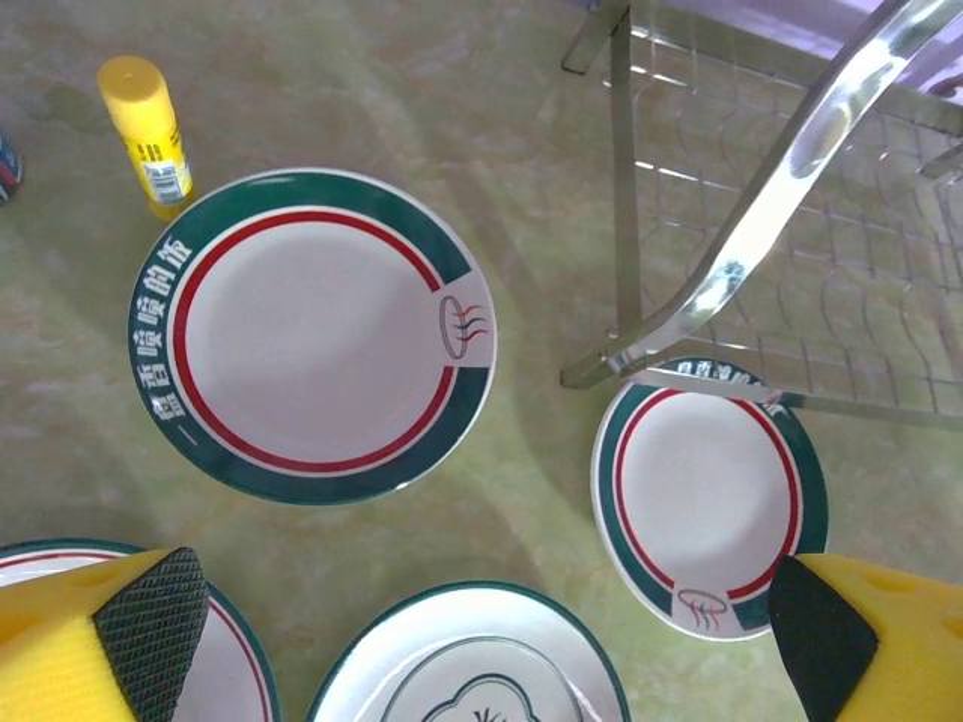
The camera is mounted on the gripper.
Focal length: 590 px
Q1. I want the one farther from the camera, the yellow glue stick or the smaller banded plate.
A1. Of the yellow glue stick and the smaller banded plate, the one sitting further away is the smaller banded plate.

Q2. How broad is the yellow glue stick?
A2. To fit around the yellow glue stick, the fingers should spread 0.027 metres.

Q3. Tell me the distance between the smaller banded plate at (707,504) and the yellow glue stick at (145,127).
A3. As the crow flies, the smaller banded plate to the yellow glue stick is 0.388 metres.

